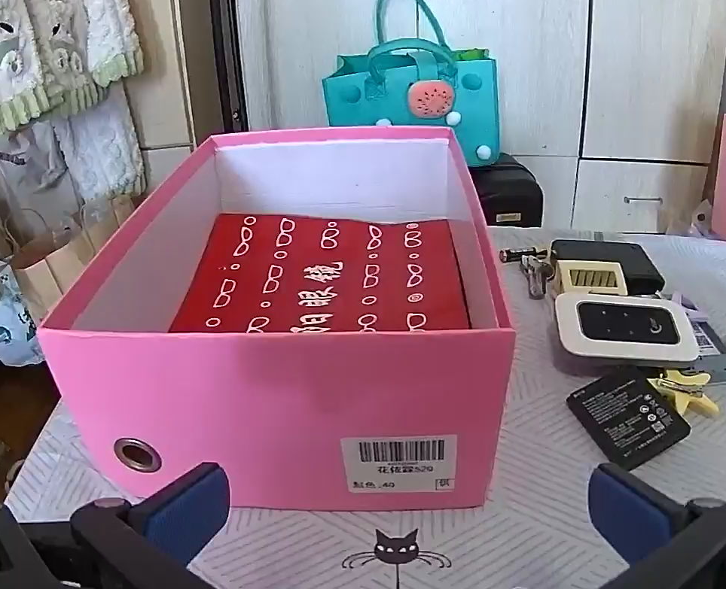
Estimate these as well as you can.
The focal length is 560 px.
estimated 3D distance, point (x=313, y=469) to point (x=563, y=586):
12.9 cm.
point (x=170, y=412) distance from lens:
23.8 cm.
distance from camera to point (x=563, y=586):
21.9 cm.
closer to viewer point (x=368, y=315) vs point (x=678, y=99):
Point (x=368, y=315).
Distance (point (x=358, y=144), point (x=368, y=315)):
16.6 cm.
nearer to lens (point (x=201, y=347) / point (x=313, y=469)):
Point (x=201, y=347).
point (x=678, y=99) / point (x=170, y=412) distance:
123.9 cm.
